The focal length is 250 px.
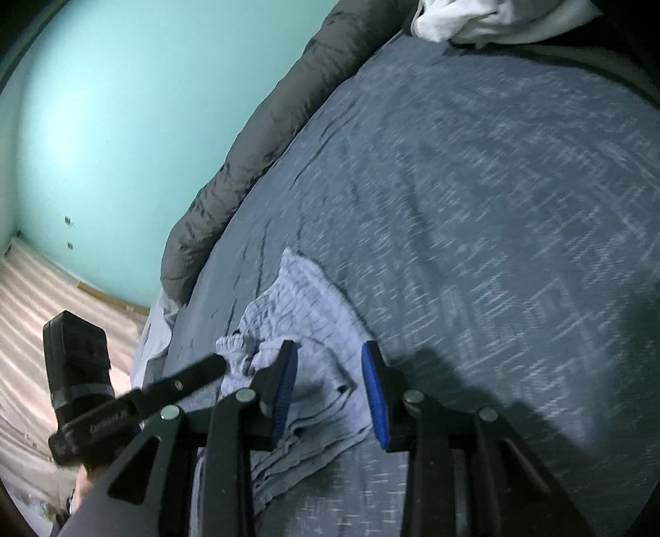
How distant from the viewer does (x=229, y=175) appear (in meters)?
0.857

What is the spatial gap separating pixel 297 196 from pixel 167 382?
373 millimetres

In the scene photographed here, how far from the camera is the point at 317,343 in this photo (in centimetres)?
21.5

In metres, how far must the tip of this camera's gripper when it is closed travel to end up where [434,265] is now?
0.083

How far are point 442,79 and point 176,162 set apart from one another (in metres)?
1.257

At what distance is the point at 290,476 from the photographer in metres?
0.162

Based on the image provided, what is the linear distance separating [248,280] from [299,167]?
264mm

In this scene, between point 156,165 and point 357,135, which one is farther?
point 156,165

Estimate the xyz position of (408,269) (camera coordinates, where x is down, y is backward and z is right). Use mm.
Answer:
(-10, -167, 53)

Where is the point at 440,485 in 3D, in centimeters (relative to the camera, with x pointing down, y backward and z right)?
(4.6, -4.1, 2.5)

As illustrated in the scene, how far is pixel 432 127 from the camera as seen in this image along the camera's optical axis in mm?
203

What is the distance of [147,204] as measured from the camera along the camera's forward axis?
1.135 m

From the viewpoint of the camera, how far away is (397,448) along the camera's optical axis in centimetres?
6.4

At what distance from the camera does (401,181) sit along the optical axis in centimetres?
21.3

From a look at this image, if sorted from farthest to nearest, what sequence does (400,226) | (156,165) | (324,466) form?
(156,165) → (400,226) → (324,466)

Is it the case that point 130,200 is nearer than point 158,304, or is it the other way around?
point 130,200

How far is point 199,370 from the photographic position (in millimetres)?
143

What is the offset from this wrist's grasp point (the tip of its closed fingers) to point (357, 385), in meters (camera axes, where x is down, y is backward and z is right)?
(0.030, -0.031, 0.017)

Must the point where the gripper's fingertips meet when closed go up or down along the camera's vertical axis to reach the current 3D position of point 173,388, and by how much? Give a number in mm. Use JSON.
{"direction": "down", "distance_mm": 24}

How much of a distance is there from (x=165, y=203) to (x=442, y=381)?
1512mm

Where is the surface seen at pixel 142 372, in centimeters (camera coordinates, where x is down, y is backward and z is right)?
(46.2, -101.9, -98.7)

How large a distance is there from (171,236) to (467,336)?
4.132 feet

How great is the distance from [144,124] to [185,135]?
0.258 metres

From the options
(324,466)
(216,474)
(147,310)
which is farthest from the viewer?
(147,310)

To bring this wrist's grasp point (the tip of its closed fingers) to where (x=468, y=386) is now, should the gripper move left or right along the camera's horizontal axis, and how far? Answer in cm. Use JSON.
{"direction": "right", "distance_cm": 6.3}

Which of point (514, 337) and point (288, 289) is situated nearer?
point (514, 337)

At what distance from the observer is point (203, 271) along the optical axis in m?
1.003
